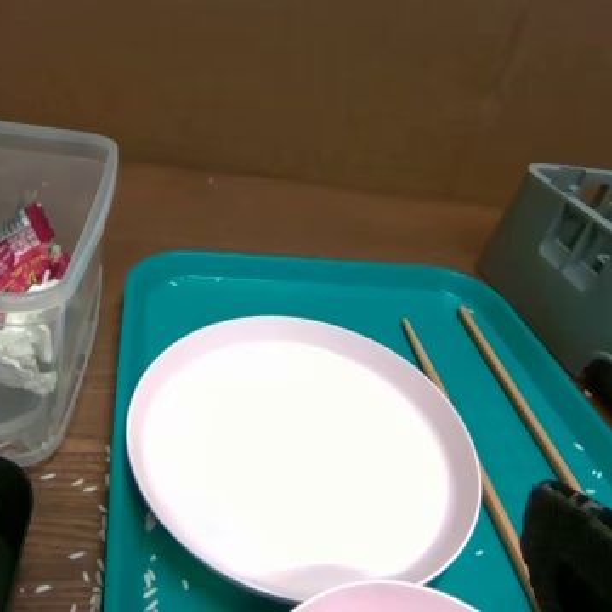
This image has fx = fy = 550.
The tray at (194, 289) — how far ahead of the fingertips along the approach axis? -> Still 307 millimeters.
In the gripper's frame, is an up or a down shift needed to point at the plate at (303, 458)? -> Go down.
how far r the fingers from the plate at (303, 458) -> The gap is 212 millimeters.
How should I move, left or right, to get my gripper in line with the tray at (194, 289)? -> Left, judging by the image.
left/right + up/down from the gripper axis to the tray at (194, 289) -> It's 51 millimeters left and 98 millimeters down in the gripper's frame.
